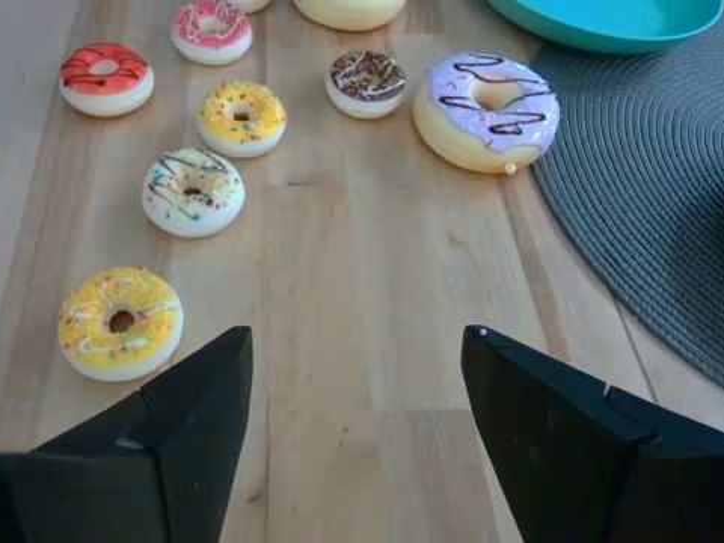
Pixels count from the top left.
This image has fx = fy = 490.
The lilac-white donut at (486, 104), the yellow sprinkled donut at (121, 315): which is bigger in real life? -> The lilac-white donut.
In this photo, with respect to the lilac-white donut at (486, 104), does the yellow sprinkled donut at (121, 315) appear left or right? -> Left.
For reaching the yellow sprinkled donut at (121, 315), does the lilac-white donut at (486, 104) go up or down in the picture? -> Down.
